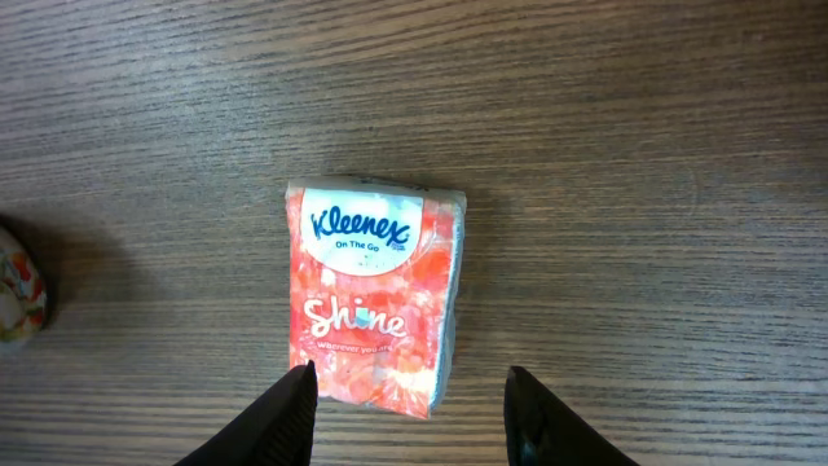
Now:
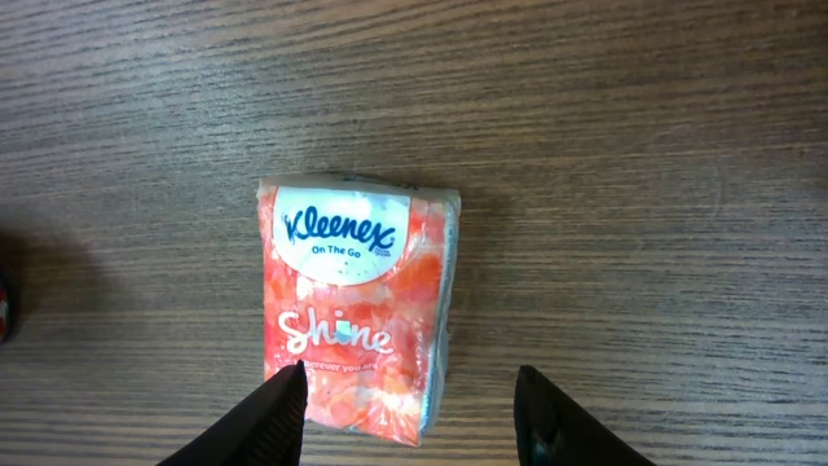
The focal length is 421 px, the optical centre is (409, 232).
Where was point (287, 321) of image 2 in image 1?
[312, 308]
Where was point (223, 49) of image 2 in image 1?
[250, 63]
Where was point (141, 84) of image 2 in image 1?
[174, 93]
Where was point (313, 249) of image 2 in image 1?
[337, 244]
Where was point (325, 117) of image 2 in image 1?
[343, 124]
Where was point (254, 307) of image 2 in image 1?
[276, 297]
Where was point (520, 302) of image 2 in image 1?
[519, 291]
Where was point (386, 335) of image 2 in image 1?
[400, 320]
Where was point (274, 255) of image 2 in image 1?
[302, 249]
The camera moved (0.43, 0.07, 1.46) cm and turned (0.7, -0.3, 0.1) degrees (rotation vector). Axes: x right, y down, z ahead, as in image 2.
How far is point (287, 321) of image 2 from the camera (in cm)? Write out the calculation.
Match in image 1: (312, 308)
Lens distortion: small
Corrected for the turn = (312, 308) rotated by (-0.7, 0.3, -0.1) degrees = (314, 313)
Parallax in x = 314 - 287 = 27 px
Pixels from centre = 314 - 409 = -95 px
Depth = (focal length * move right - pixels from centre * move ahead) / parallax = (421 * 0.43 - (-95) * 1.46) / 27 = (181.03 - (-138.7)) / 27 = 319.73 / 27 = 11.8 cm
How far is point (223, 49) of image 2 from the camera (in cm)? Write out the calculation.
Match in image 1: (250, 63)
Lens distortion: small
Corrected for the turn = (250, 63) rotated by (-0.7, 0.3, -0.1) degrees = (253, 70)
Parallax in x = 253 - 223 = 30 px
Pixels from centre = 253 - 409 = -156 px
Depth = (focal length * move right - pixels from centre * move ahead) / parallax = (421 * 0.43 - (-156) * 1.46) / 30 = (181.03 - (-227.76)) / 30 = 408.79 / 30 = 13.6 cm
